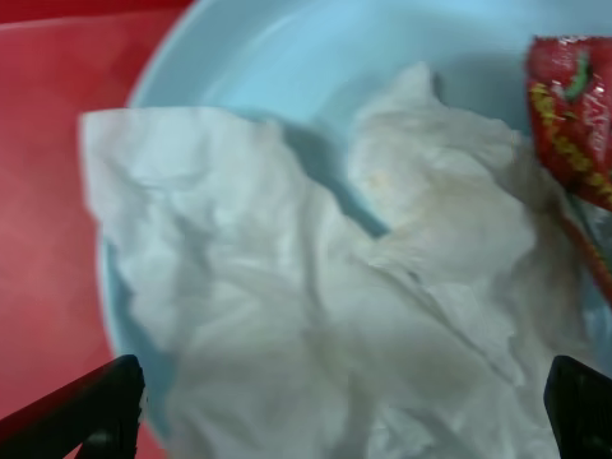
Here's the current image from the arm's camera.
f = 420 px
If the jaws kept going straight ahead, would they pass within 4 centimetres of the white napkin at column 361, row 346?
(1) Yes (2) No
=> 1
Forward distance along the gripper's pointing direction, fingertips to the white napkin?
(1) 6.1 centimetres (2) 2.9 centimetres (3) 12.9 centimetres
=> 2
